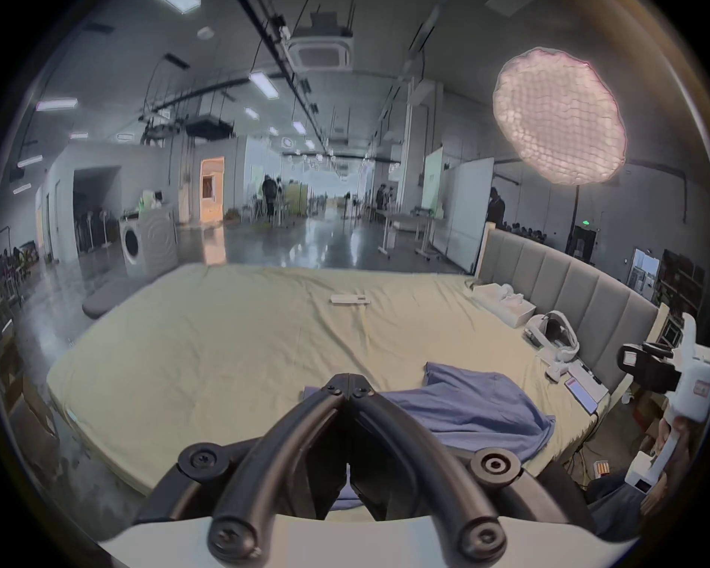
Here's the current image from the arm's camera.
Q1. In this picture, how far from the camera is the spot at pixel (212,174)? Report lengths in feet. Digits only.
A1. 18.3

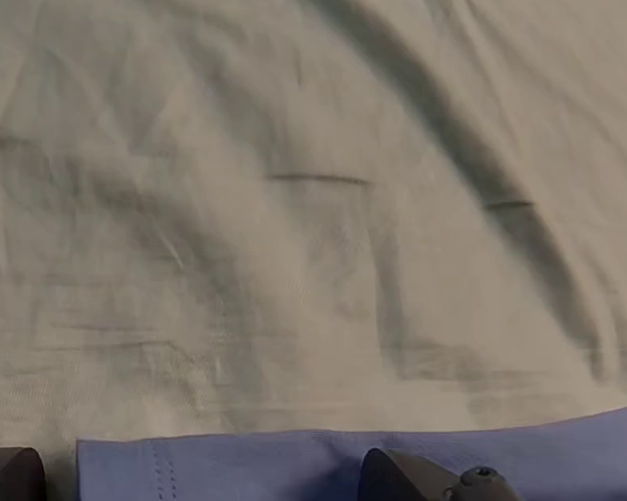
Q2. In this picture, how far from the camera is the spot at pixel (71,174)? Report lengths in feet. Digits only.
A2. 0.4

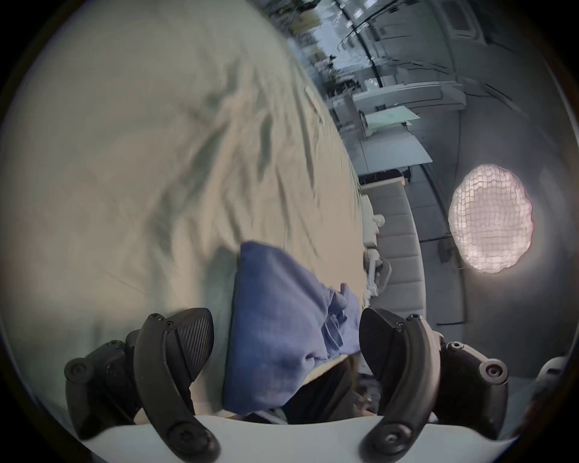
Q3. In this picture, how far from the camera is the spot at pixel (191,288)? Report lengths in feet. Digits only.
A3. 0.3

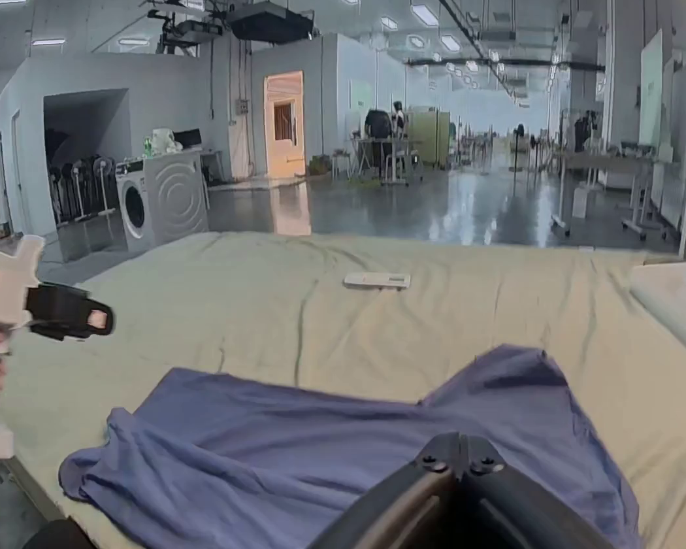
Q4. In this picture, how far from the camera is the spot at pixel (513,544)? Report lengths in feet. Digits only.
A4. 0.2

